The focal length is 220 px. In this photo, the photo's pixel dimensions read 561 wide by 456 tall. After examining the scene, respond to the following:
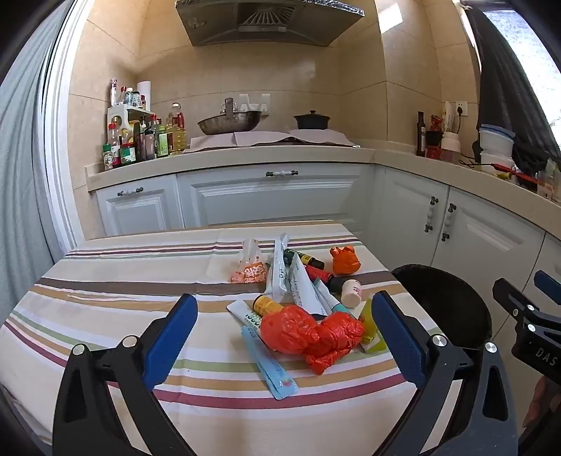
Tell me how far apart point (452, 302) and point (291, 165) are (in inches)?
27.02

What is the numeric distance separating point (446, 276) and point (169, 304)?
0.571 meters

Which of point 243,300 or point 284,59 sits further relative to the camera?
point 284,59

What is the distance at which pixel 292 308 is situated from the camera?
0.186 metres

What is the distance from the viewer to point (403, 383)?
145 millimetres

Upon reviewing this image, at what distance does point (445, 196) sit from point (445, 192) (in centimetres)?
1.2

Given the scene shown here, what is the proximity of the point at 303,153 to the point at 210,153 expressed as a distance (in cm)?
33.3

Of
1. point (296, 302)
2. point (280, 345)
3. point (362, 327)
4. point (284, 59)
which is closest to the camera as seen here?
point (280, 345)

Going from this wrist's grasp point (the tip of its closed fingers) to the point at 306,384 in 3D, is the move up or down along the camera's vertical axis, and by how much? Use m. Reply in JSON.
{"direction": "down", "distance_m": 0.100}

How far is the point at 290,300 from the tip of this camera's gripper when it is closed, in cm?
14.7

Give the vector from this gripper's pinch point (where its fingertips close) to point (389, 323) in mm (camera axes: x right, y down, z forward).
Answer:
(51, 7, -43)

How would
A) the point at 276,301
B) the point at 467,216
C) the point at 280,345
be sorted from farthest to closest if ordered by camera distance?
the point at 467,216 → the point at 276,301 → the point at 280,345

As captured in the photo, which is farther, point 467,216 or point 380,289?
point 467,216

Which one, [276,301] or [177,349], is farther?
[276,301]

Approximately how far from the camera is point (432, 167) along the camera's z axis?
512 mm

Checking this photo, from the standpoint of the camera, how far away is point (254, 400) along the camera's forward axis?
14.5cm

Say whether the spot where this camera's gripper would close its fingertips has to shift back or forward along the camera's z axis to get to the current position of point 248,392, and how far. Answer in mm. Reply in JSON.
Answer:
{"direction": "forward", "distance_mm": 22}

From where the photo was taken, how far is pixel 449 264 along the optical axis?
51.1 centimetres

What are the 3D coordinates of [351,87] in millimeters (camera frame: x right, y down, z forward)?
(415, -908, 1039)

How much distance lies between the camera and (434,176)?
51.5cm

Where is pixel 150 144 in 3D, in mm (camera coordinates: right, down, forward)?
(-541, -370, 693)

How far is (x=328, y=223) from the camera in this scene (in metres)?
0.520

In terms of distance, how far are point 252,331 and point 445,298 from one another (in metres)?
0.479

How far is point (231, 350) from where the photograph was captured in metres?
0.196

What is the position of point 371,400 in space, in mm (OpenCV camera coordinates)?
(77, 145, 137)

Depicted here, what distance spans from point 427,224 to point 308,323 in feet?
1.950

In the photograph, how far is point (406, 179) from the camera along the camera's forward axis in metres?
0.668
